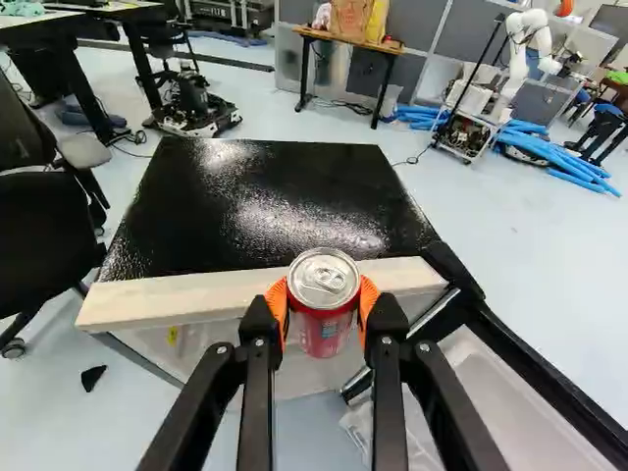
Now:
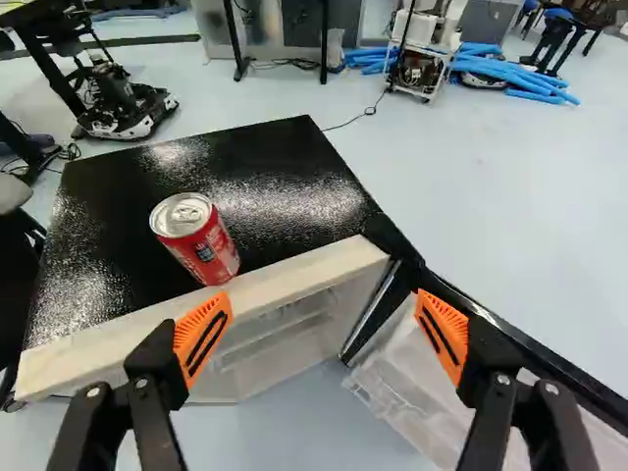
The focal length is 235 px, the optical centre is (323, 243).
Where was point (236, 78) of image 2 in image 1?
[297, 109]
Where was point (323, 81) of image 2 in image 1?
[373, 127]
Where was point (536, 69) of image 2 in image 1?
[580, 155]
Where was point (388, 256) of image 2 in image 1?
[446, 283]
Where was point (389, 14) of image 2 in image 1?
[446, 81]
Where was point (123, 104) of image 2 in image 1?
[196, 108]
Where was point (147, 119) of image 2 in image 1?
[213, 125]
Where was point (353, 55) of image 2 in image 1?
[406, 110]
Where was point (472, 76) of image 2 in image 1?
[516, 149]
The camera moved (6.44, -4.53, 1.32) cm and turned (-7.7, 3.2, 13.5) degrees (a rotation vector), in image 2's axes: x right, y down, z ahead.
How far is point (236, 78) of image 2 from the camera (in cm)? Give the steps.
Same point in image 1: (297, 109)
Lens distortion: small
Without the rotation = (297, 109) rotated by (7.7, -3.2, -13.5) degrees = (243, 75)
Disparity in x = 243 - 236 = 7 px, too small to triangulate
Estimated depth ≈ 247.1 cm
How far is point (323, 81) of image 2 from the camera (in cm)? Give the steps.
Same point in image 1: (373, 127)
Lens distortion: small
Without the rotation = (373, 127) rotated by (7.7, -3.2, -13.5) degrees = (329, 78)
Disparity in x = 329 - 323 = 6 px, too small to triangulate
Estimated depth ≈ 251.9 cm
